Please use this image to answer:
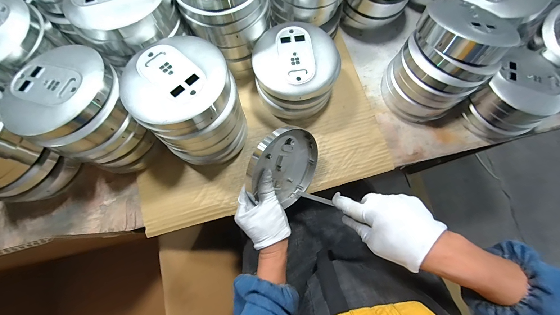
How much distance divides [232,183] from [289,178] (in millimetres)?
101

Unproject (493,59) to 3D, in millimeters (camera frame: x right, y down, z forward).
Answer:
(311, -142, 342)

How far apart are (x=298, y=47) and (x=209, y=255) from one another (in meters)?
0.473

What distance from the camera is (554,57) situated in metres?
0.399

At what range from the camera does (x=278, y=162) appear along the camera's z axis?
1.186 feet

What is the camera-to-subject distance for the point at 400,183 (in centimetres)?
114.9

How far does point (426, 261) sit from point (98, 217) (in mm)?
494

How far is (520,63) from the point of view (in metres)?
0.398

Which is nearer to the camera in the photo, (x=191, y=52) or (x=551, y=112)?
(x=191, y=52)

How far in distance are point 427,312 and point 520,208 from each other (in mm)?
1298

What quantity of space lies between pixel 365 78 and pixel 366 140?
13.1 cm

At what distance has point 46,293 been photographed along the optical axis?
749 millimetres

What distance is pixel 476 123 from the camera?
16.90 inches

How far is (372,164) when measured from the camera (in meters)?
0.428

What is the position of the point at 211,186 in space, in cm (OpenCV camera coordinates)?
(-12.0, 5.2, 41.4)

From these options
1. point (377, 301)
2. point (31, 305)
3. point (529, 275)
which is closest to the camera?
point (529, 275)

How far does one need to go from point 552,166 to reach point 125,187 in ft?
5.478

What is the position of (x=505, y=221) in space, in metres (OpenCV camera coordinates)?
(1.045, 0.298, 1.093)

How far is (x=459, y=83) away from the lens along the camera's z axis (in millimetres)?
362

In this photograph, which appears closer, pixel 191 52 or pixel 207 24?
pixel 191 52

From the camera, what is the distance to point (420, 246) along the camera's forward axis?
0.259 metres

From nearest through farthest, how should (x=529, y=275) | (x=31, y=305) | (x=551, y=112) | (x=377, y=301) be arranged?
(x=529, y=275) → (x=377, y=301) → (x=551, y=112) → (x=31, y=305)

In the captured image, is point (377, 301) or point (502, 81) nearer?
point (377, 301)
